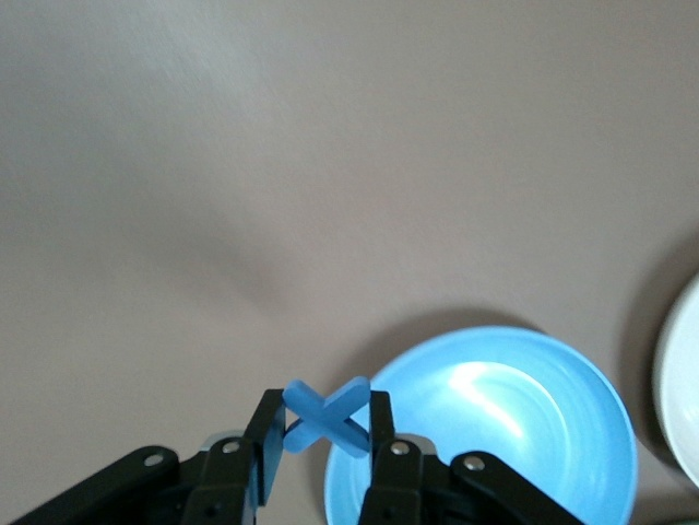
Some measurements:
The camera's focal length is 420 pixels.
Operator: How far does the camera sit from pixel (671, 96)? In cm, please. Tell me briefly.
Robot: Pixel (671, 96) sits about 26.9 centimeters away.
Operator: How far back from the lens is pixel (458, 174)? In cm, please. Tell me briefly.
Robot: About 26.1 centimeters from the camera.
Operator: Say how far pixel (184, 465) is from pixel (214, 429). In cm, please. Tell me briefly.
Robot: ~15.8 centimeters
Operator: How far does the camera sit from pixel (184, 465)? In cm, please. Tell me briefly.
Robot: Depth: 11.6 centimeters.
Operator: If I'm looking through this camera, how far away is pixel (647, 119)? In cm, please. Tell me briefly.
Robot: Depth: 26.9 centimeters.
